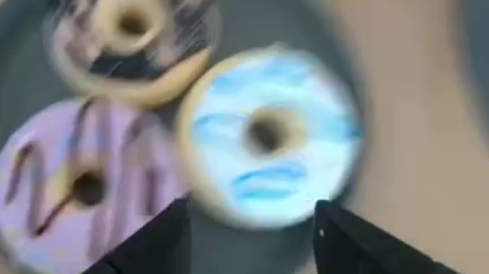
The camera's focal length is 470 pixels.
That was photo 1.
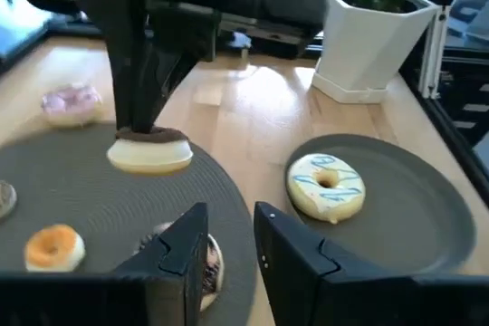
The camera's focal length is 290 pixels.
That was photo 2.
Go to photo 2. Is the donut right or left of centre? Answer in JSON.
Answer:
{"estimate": "right"}
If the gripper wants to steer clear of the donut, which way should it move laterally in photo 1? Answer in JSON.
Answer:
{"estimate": "right"}
